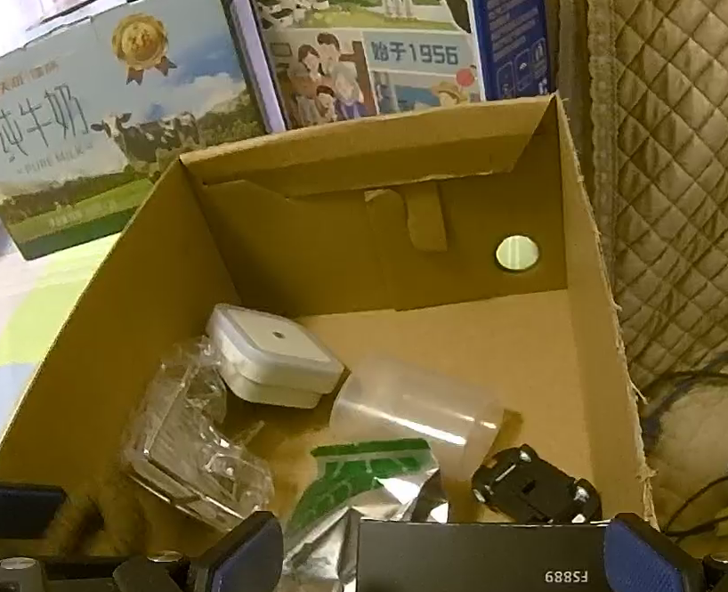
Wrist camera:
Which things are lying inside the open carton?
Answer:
White container, clear cup, clear plastic packaging, silver and green packet, black toy car, black box
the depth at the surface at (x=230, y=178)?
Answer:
about 372 mm
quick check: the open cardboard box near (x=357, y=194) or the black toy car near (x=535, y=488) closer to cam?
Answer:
the black toy car
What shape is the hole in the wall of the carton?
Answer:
Round
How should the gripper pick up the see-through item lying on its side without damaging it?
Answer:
Gently, with a light squeeze
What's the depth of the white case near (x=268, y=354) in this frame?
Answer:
about 336 mm
